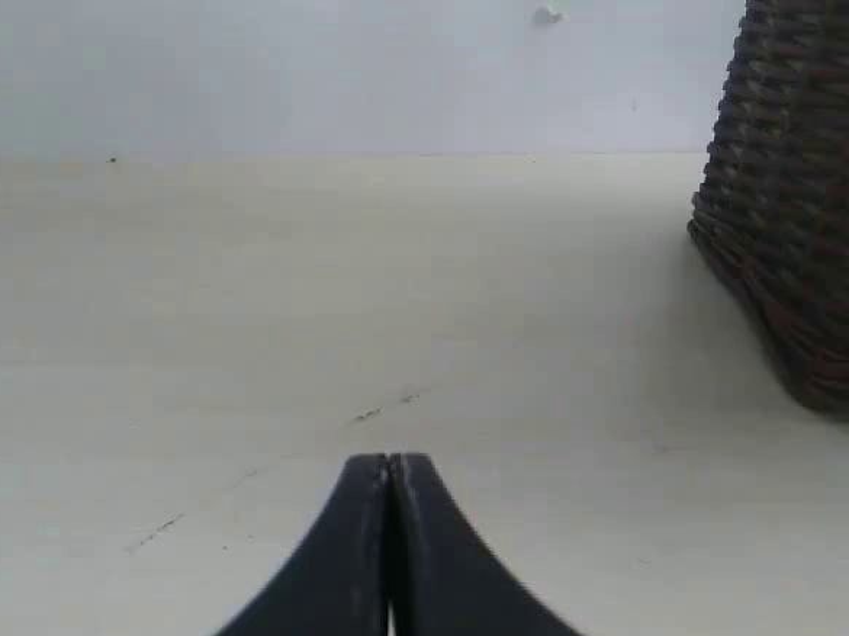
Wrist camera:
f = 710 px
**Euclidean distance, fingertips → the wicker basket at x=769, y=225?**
Estimated at 0.378 meters.

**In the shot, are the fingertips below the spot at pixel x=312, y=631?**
No.

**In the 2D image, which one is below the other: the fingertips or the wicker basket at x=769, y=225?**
In the 2D image, the fingertips are below the wicker basket at x=769, y=225.

